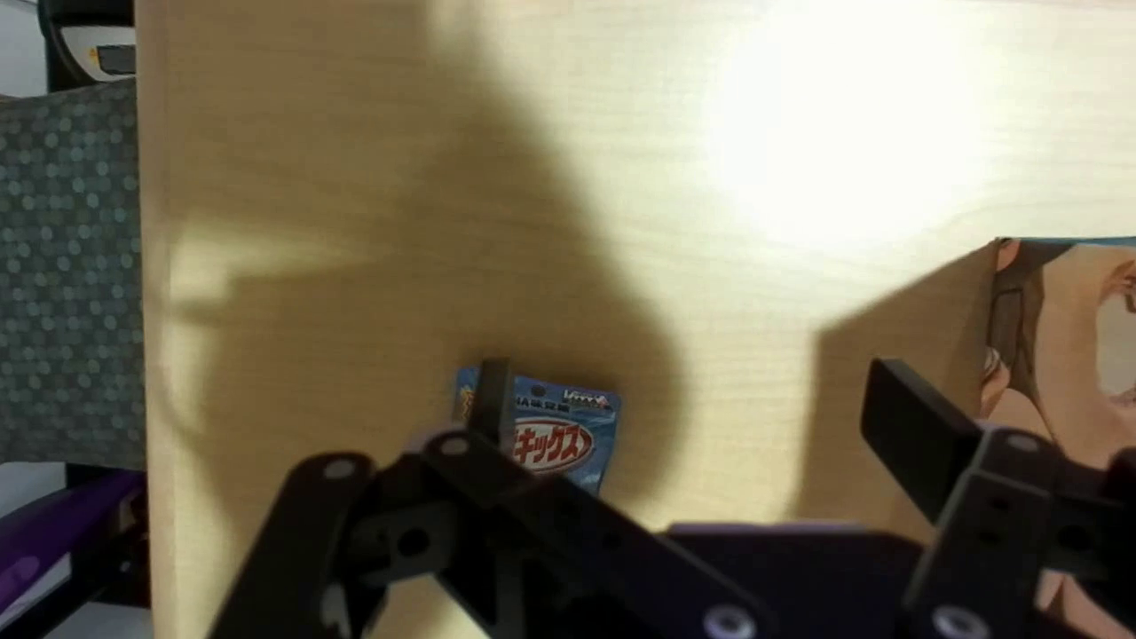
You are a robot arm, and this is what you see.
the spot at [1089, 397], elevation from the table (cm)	7.9
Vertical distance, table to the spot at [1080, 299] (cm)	6.6
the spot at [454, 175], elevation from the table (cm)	0.0
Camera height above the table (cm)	33.3
